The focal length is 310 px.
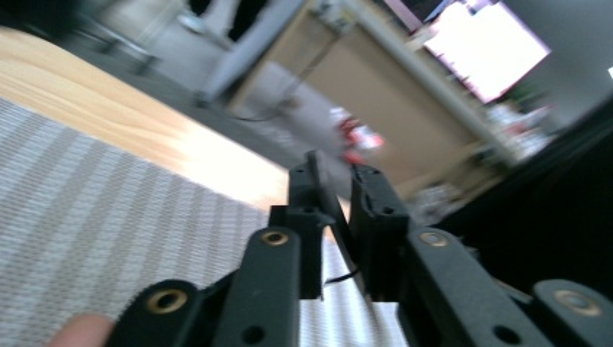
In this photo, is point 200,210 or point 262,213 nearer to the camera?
point 200,210

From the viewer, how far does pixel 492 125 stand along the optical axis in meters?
1.644

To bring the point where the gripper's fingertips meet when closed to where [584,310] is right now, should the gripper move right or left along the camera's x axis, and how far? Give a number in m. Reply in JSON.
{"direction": "right", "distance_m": 0.037}

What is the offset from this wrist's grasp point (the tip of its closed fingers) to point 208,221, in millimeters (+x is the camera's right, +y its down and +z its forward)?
(-60, 18, 49)

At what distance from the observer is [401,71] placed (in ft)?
4.543

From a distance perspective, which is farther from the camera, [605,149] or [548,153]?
[548,153]

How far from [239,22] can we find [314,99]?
2.522 feet

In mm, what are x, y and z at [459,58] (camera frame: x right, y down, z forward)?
(859, -645, 1750)

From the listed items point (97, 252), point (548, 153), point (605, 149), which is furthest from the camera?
point (548, 153)

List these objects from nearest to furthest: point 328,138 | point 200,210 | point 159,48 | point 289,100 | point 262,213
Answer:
point 200,210 < point 262,213 < point 159,48 < point 289,100 < point 328,138

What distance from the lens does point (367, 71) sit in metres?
1.375

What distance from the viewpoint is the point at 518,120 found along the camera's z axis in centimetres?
170.5

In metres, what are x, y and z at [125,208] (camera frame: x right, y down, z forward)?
(-0.080, 0.016, 0.137)

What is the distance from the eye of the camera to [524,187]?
4.201 ft

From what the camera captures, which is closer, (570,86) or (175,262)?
(175,262)

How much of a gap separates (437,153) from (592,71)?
2796 mm

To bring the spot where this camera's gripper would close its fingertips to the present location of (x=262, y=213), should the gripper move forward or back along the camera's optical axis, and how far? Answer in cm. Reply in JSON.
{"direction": "forward", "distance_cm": 8.0}

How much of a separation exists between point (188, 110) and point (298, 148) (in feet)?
2.016

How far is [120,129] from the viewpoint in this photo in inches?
6.45

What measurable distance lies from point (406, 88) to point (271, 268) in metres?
1.516

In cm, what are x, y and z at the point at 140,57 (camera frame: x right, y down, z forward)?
(-69.3, -48.9, 130.9)

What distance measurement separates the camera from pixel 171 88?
131.3 cm

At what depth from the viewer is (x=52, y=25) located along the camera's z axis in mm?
899

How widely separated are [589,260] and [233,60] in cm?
164.2

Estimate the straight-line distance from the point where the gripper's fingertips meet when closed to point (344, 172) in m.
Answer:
1.796

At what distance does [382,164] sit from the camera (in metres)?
2.239

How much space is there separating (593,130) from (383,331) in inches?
56.68
